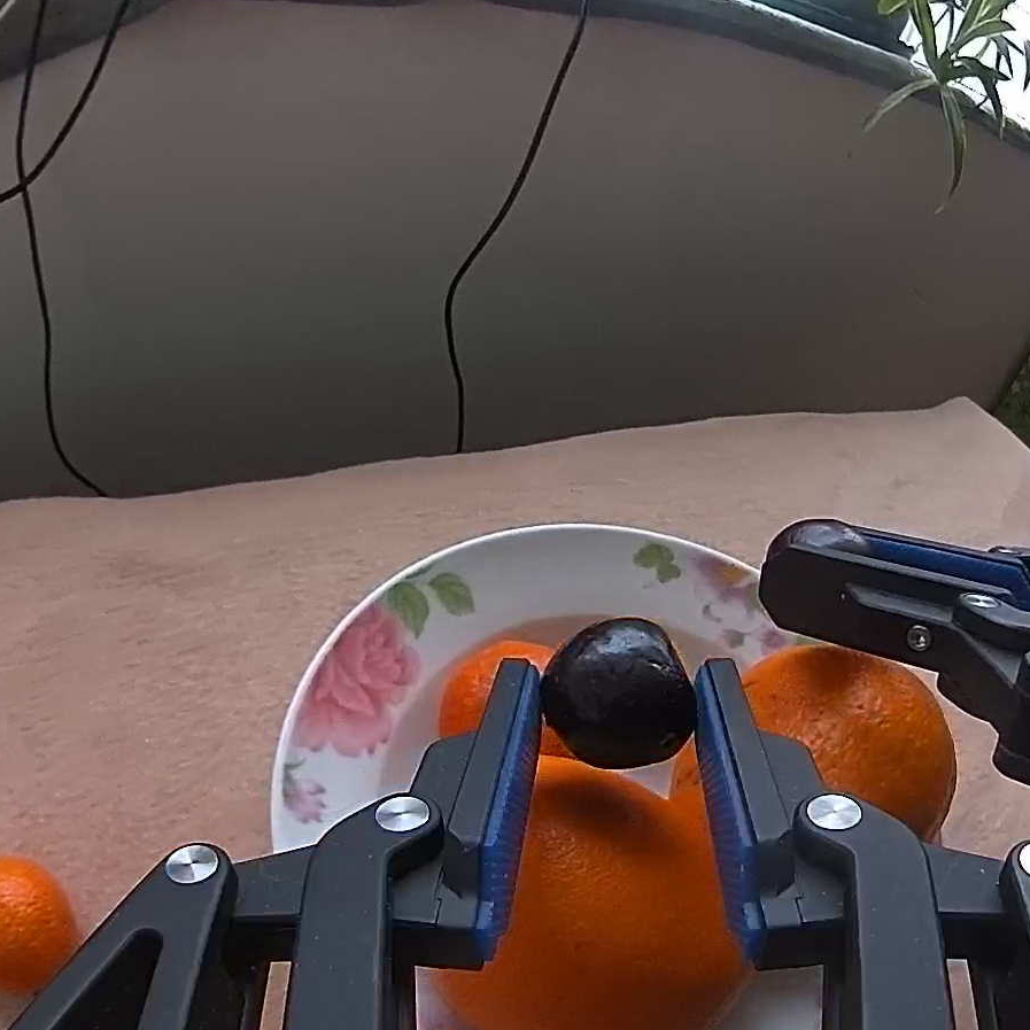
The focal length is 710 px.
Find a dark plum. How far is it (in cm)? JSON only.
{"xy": [618, 695], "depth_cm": 11.5}
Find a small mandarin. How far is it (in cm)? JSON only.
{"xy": [465, 694], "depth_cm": 16.7}
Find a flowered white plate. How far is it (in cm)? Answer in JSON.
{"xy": [357, 689], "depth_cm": 16.8}
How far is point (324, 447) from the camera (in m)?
0.41
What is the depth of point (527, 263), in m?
0.39
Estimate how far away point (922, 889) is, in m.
0.06
